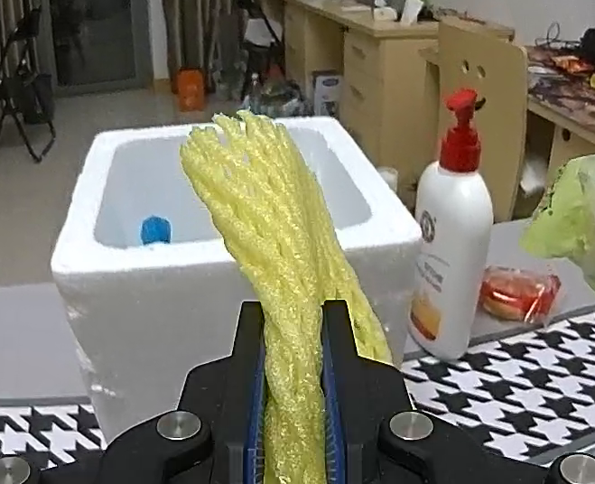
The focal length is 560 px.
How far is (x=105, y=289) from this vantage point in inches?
9.26

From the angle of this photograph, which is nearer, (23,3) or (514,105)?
(514,105)

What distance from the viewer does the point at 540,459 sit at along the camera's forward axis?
0.32 metres

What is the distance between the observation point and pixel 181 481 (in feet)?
0.25

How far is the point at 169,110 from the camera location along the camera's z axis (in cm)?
333.9

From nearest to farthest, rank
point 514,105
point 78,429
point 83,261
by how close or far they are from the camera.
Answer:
point 83,261 → point 78,429 → point 514,105

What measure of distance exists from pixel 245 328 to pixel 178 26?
367.9 centimetres

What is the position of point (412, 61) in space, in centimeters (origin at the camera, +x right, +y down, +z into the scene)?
(39.4, -60.7, 179.6)

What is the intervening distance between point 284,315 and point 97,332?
0.17 meters

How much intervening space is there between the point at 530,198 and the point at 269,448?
118.6cm

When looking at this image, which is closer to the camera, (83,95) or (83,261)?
(83,261)

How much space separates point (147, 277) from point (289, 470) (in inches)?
5.88

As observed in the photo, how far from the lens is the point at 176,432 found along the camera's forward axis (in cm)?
8.2

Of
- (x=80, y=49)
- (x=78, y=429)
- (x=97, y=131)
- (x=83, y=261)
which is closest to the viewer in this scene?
(x=83, y=261)

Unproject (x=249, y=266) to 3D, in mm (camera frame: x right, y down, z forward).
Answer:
(-10, 5, 118)

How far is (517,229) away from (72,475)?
0.58 metres

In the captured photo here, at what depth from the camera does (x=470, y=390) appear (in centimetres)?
38.2

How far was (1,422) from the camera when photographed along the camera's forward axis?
34.1 centimetres

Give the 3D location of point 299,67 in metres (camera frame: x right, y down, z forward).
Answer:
(0.010, -0.892, 2.753)

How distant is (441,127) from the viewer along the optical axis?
55.68 inches

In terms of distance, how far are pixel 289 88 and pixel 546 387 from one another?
7.861 feet

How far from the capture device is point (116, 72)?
3.68 meters

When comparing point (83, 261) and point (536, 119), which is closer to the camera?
point (83, 261)
